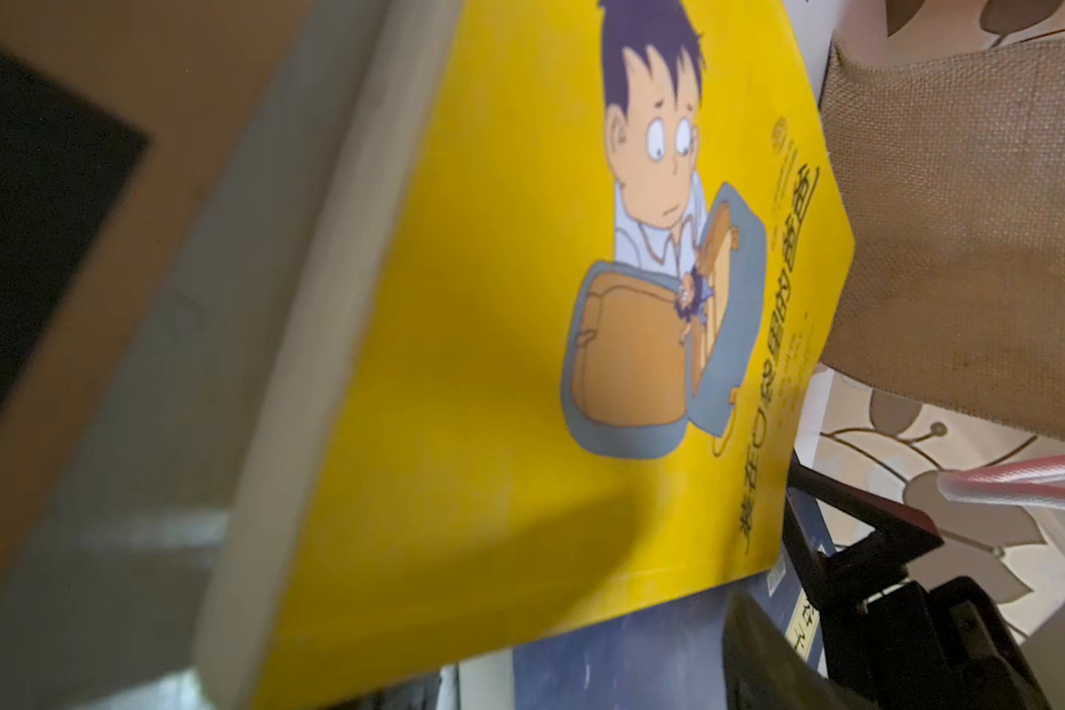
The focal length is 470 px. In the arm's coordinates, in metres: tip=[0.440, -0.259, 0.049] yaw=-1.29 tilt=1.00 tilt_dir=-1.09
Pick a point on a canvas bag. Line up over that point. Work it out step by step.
Canvas bag: pixel (1044, 220)
Where the gripper would land: (558, 603)
Gap right in the picture ≈ 0.265 m
Gap up in the picture ≈ 0.064 m
Picture right, in the arm's axes = (cos(yaw), sin(yaw)) = (cos(-1.29), sin(-1.29)) = (0.277, -0.961)
Picture up, in the arm's axes = (-sin(yaw), cos(yaw)) = (0.961, 0.277)
Move = gap right × picture right + gap up × picture up = 0.265 × (0.277, -0.961) + 0.064 × (0.961, 0.277) = (0.135, -0.237) m
New position = tip + move = (0.440, -0.259) + (0.135, -0.237) = (0.575, -0.496) m
Distance to move = √(0.135² + (-0.237)²) = 0.273 m
Already lined up (within 0.02 m)? 0.273 ≥ 0.02, so no
